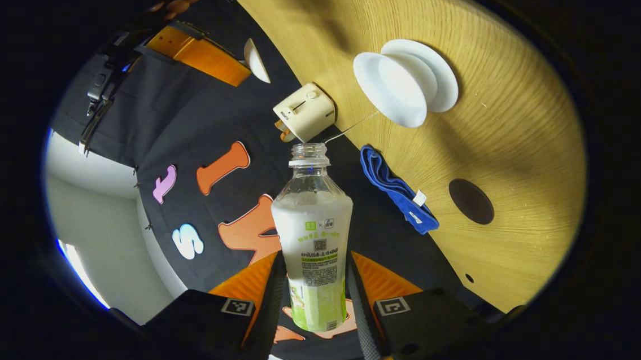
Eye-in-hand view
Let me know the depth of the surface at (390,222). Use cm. Roughly 51.0 centimeters from the viewpoint.
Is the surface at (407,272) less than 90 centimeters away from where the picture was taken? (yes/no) Yes
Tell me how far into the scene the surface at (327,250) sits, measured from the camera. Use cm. The camera is 10.2 centimeters from the surface at (327,250).
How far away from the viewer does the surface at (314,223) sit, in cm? It's roughly 9.7 centimeters from the lens.
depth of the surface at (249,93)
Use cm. The camera is 68.9 centimeters from the surface at (249,93).
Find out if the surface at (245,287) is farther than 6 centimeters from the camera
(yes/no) Yes
